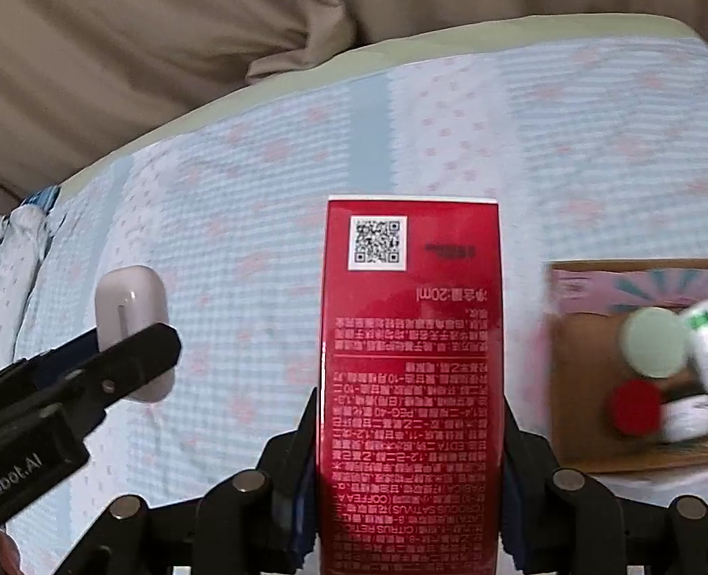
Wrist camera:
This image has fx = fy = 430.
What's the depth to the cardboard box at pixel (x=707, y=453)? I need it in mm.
Somewhere near 215 mm.

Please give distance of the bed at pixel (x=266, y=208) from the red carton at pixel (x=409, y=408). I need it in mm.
That's roughly 539 mm.

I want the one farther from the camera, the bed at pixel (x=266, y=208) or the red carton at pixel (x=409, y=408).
Farther: the bed

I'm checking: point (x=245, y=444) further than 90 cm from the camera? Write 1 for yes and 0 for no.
0

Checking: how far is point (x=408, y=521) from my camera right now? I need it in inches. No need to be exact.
It's about 3 in away.

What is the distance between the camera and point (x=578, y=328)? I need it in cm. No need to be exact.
36 cm from the camera.

